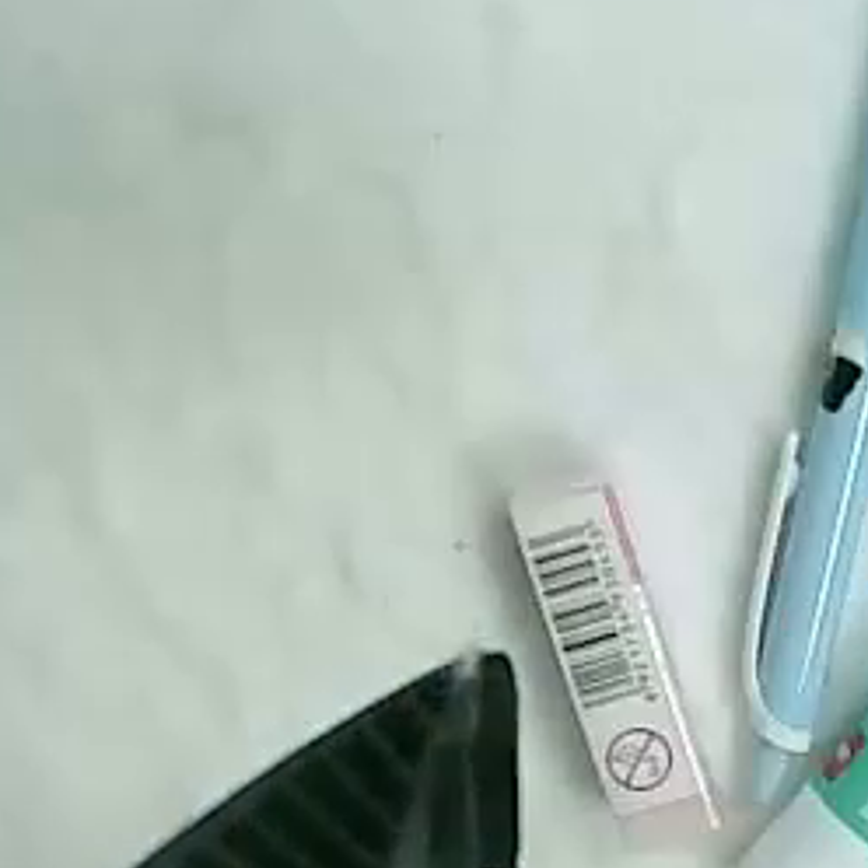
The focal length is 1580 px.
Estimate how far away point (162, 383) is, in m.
0.253
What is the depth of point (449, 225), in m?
0.246
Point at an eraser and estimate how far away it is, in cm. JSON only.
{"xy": [610, 656], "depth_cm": 25.2}
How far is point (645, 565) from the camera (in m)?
0.255
